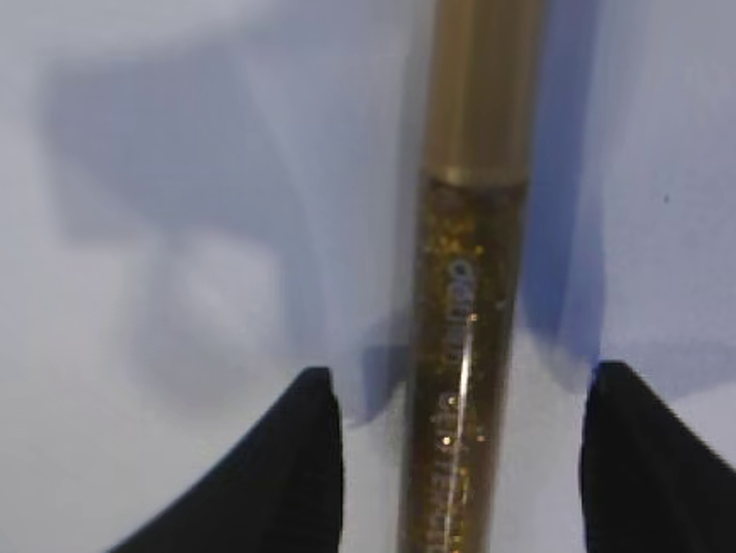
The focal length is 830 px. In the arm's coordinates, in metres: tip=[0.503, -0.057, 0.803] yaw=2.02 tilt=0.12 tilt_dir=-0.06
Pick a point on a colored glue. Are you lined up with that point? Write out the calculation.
Colored glue: pixel (472, 265)
Where the gripper would land: (458, 387)
Offset right in the picture ~ 0.002 m
Offset up in the picture ~ 0.023 m
Picture right, in the arm's axes = (cos(yaw), sin(yaw)) = (cos(2.02), sin(2.02)) = (-0.434, 0.901)
Picture up, in the arm's axes = (-sin(yaw), cos(yaw)) = (-0.901, -0.434)
Move = offset right * picture right + offset up * picture up = 0.002 * (-0.434, 0.901) + 0.023 * (-0.901, -0.434) = (-0.022, -0.008) m
Target = tip + move = (0.503, -0.057) + (-0.022, -0.008) = (0.481, -0.065) m
Length of the move = sqrt((-0.022)**2 + (-0.008)**2) = 0.023 m
Lined up (within 0.02 m)? 0.023 >= 0.02, so no
